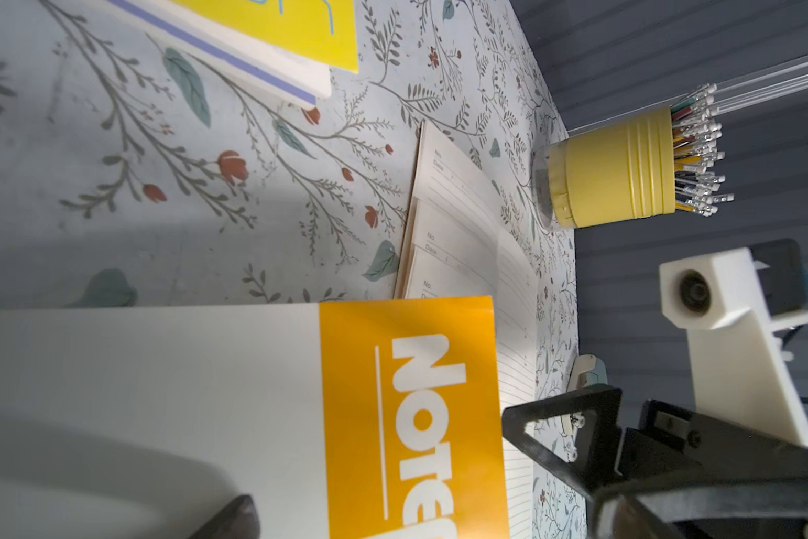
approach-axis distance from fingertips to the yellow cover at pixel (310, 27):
9.5 centimetres
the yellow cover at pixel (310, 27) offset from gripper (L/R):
4.5 centimetres to the left
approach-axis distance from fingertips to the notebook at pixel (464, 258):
19.0 centimetres
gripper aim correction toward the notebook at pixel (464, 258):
2.3 centimetres to the right, 0.4 centimetres up
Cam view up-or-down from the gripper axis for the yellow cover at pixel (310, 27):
Up
